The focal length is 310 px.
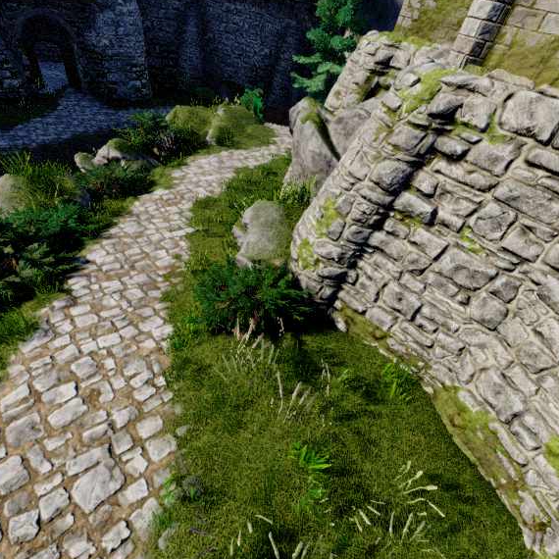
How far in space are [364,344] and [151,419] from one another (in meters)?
3.93

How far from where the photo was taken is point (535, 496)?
403 cm

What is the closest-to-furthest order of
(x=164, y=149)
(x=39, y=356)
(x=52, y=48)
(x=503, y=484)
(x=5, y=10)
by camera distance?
(x=503, y=484), (x=39, y=356), (x=164, y=149), (x=5, y=10), (x=52, y=48)

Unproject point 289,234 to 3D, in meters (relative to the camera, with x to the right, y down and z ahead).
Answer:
(0.23, -0.96, 6.83)

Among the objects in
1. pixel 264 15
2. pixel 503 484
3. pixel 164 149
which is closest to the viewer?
pixel 503 484

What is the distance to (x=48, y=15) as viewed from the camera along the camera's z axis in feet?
64.6

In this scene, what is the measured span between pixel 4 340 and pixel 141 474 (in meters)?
3.41

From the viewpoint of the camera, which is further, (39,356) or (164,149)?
(164,149)

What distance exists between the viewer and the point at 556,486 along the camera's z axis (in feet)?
12.5

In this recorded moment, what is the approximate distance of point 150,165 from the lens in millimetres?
12143

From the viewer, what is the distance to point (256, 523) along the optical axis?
3.68 metres

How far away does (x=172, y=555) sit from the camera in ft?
11.0

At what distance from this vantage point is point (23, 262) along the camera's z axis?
6213 mm

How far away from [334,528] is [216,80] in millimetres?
32482

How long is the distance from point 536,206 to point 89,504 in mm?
6519

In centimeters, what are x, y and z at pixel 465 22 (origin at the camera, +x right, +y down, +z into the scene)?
(254, -351, 432)

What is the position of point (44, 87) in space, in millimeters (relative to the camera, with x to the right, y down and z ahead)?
(-16206, -13207, 22235)

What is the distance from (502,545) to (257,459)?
333 centimetres

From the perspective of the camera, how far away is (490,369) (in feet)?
15.1

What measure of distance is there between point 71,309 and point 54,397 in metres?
1.86

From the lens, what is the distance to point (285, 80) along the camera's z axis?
25291mm

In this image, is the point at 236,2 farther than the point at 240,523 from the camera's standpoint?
Yes

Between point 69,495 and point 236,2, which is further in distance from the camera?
point 236,2
